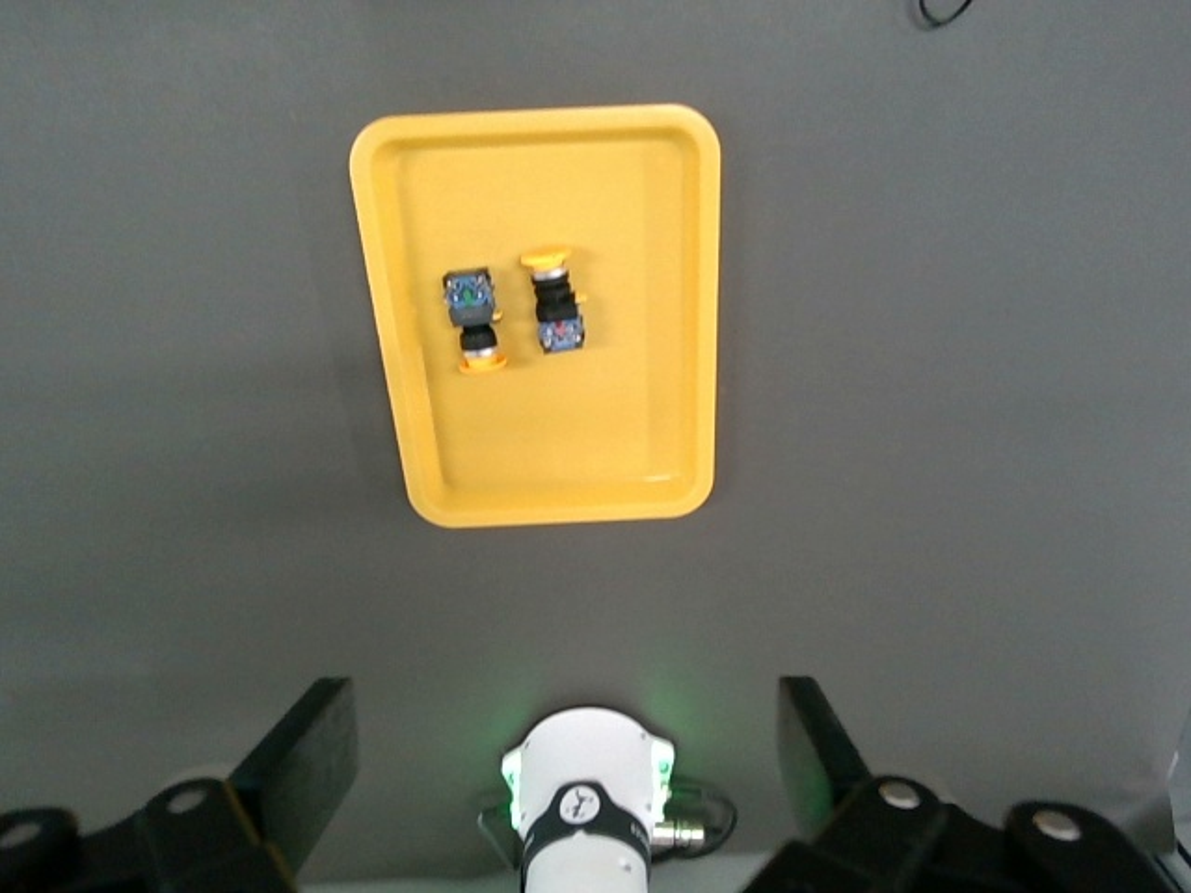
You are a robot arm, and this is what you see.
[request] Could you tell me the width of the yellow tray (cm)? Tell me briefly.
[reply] I'd say 26.5 cm.
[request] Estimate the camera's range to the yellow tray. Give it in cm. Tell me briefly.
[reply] That's 63.4 cm.
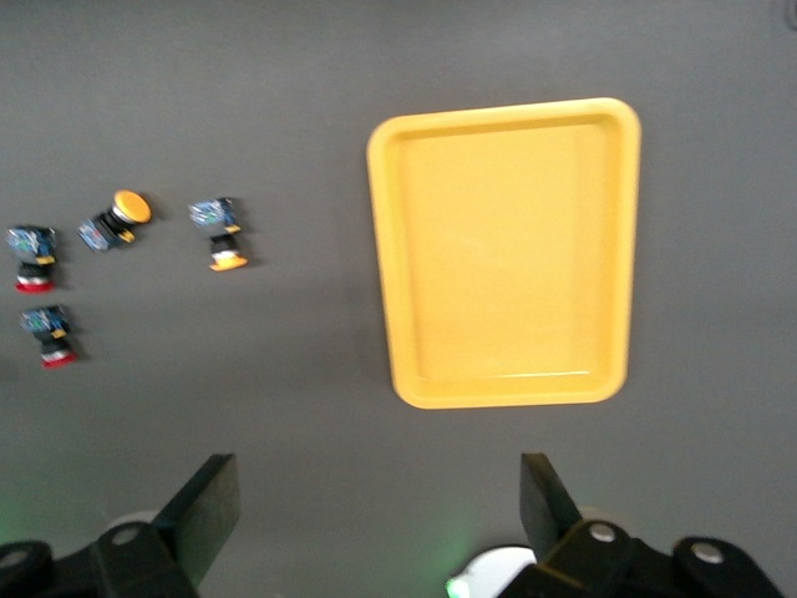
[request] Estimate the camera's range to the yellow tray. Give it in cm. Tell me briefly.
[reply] That's 53.5 cm.
